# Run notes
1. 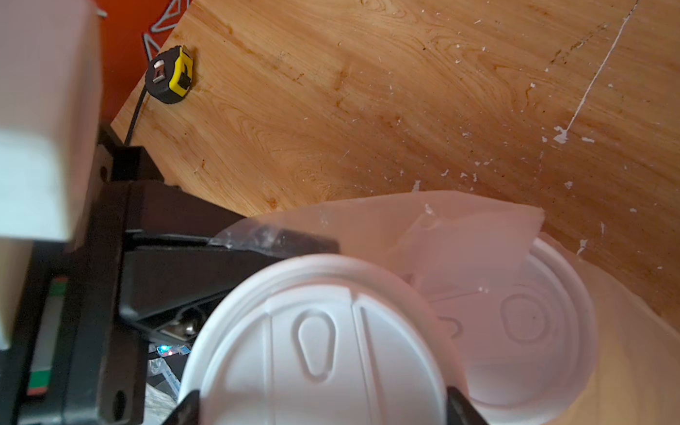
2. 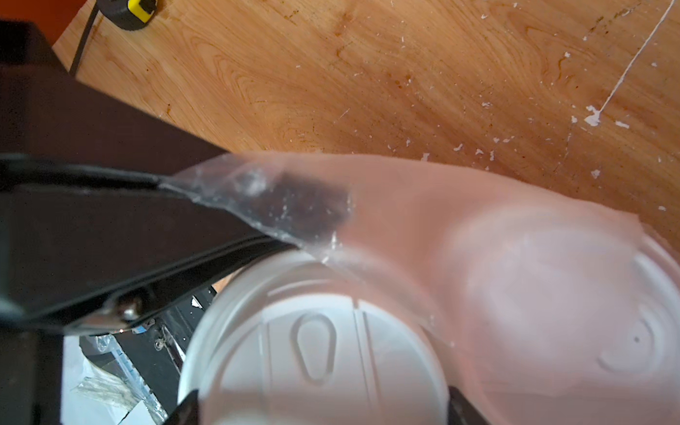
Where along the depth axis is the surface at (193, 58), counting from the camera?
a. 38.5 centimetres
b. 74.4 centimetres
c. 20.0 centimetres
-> a
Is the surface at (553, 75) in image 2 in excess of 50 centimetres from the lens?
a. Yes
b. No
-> b
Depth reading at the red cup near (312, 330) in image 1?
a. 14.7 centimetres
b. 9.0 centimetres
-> b
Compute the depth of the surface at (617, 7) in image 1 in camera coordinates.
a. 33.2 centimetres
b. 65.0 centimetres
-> a
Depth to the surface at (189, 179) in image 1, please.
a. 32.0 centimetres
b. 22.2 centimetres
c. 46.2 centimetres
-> c
